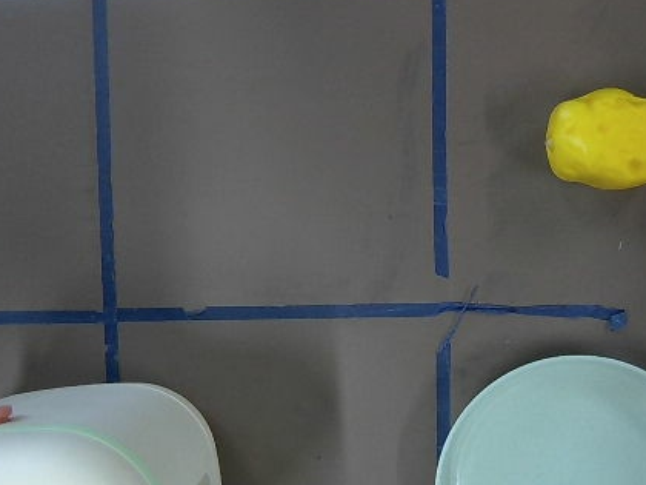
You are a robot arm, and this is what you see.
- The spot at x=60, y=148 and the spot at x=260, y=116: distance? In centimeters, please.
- I'd say 14.8 centimeters.
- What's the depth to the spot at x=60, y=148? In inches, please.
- About 21.3 inches.
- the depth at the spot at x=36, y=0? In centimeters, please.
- It's 54.0 centimeters away.
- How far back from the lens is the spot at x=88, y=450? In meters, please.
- The spot at x=88, y=450 sits about 0.371 meters away.
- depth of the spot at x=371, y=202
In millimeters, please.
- The camera is 522 millimeters from the spot at x=371, y=202.
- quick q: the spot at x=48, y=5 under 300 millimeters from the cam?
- no
